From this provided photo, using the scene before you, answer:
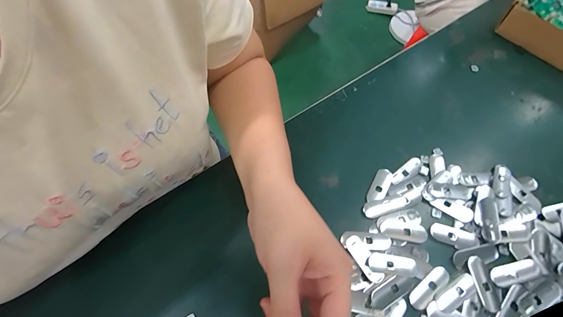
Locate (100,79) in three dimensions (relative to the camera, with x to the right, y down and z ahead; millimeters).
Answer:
(-113, -49, 180)

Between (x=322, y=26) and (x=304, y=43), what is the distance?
126 mm

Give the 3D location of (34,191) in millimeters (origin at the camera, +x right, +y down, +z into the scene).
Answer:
(-161, 22, 188)

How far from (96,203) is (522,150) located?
478mm

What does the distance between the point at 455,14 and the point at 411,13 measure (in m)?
0.848

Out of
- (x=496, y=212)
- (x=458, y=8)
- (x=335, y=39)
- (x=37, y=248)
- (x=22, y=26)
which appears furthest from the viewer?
(x=335, y=39)

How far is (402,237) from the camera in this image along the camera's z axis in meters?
0.305

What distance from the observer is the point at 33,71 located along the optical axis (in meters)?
0.158

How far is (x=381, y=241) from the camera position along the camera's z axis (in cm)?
30.0

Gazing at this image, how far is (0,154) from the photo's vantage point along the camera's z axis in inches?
6.51

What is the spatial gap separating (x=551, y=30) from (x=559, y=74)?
6.7cm

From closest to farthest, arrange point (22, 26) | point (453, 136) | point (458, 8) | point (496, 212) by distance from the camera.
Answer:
point (22, 26), point (496, 212), point (453, 136), point (458, 8)

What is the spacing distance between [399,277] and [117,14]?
1.049ft

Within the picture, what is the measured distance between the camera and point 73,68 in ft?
0.554

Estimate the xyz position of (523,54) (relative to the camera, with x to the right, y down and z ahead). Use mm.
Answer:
(385, -166, 448)

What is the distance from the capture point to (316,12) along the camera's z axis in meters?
1.439

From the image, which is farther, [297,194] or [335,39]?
[335,39]

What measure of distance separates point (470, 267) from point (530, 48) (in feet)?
1.234

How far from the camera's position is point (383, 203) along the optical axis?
0.323 m

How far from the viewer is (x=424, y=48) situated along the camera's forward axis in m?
0.461

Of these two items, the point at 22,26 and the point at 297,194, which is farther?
the point at 297,194

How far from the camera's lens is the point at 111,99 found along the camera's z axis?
0.189 metres

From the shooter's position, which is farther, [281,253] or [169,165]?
[169,165]
